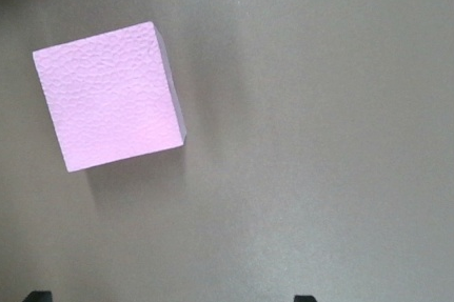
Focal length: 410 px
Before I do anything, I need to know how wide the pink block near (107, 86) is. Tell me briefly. The estimated width of the pink block near (107, 86) is 60 mm.
